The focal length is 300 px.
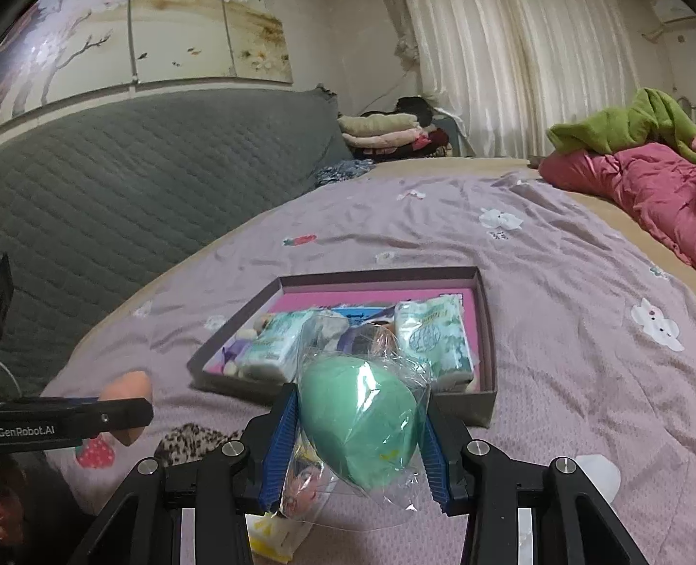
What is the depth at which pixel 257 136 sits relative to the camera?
1.105 m

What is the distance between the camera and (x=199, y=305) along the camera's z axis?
0.483 meters

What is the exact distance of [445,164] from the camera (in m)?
1.365

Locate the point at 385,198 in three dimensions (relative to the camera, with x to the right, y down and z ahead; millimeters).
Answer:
(104, -237, 818)

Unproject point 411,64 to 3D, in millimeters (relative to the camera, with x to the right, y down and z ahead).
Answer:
(555, -2058, 2216)

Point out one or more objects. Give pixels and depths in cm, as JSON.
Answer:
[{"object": "green sponge", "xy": [359, 417], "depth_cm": 8.5}]

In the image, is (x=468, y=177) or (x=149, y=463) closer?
(x=149, y=463)

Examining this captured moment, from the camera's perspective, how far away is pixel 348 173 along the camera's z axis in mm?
1463

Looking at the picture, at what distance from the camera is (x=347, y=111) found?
2.475 meters

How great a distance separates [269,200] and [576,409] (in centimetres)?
116.5

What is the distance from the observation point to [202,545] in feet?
0.123

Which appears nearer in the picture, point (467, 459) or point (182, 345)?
point (467, 459)

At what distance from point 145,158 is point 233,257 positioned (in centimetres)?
44.0

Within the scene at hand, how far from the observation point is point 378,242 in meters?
0.558

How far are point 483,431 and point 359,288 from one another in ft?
0.919

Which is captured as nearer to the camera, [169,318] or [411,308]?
[411,308]

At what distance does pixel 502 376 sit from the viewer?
0.230m

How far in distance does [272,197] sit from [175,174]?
45.6 centimetres
